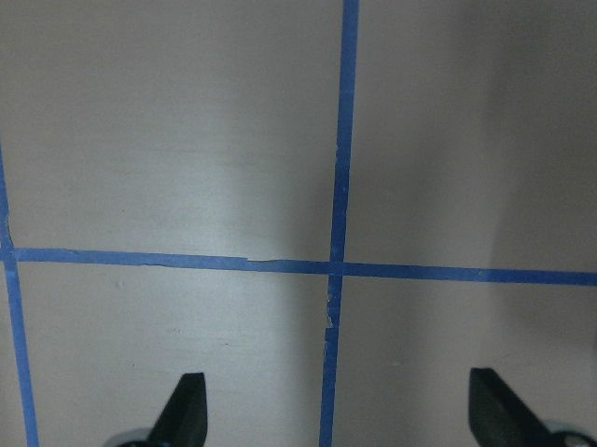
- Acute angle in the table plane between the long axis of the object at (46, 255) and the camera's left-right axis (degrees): 2
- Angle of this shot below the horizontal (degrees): 77
